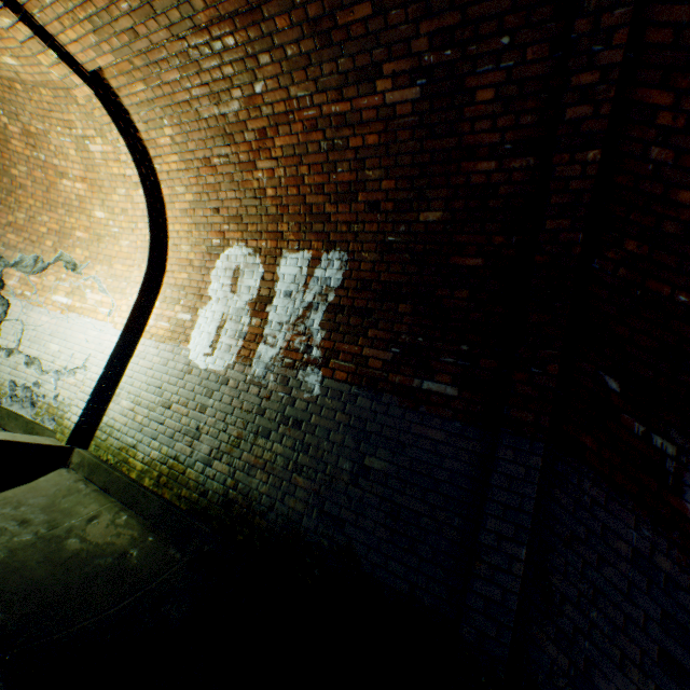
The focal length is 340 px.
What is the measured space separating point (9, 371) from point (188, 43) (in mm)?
5349

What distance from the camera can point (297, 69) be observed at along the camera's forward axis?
3.02 m

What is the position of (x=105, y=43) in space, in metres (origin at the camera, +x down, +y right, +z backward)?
(-3.00, -2.39, -3.44)

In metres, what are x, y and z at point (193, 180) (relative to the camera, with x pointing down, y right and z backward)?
(-2.08, -1.91, -4.36)

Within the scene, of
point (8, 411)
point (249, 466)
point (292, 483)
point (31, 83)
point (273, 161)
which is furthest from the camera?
point (8, 411)

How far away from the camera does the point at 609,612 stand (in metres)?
2.03

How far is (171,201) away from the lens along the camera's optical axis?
185 inches

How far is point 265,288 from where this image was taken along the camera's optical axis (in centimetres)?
402

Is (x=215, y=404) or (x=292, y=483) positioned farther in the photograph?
(x=215, y=404)

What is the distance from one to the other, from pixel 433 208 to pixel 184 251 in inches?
136

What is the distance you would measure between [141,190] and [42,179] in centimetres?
235

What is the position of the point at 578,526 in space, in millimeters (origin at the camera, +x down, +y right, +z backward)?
(1167, 1500, -2217)

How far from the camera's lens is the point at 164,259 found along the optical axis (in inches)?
196

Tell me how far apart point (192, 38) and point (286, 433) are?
3.80 metres

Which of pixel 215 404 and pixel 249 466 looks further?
pixel 215 404

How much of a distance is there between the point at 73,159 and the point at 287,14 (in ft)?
14.2

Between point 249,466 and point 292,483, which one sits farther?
point 249,466

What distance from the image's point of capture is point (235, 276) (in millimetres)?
4273

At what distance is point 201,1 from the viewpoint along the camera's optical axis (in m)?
2.78

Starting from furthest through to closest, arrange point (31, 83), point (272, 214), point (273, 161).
point (31, 83) → point (272, 214) → point (273, 161)

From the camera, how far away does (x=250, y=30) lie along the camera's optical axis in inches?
116

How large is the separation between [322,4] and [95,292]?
16.5 ft

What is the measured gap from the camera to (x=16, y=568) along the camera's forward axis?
2676mm
